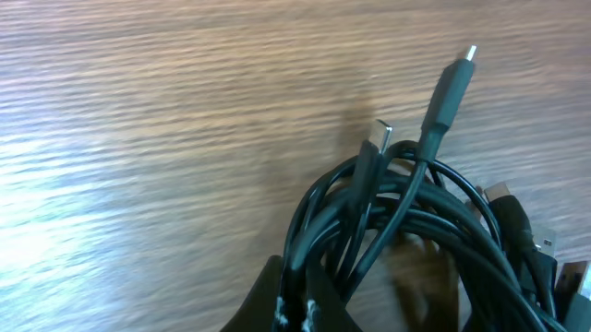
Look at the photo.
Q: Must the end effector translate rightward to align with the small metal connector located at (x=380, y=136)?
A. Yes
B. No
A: A
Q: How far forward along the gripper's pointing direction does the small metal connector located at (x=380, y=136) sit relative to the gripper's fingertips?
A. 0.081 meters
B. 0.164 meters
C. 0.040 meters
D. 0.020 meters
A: C
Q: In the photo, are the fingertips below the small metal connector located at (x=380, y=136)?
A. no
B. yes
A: B
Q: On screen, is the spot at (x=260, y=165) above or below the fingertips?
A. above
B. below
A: A
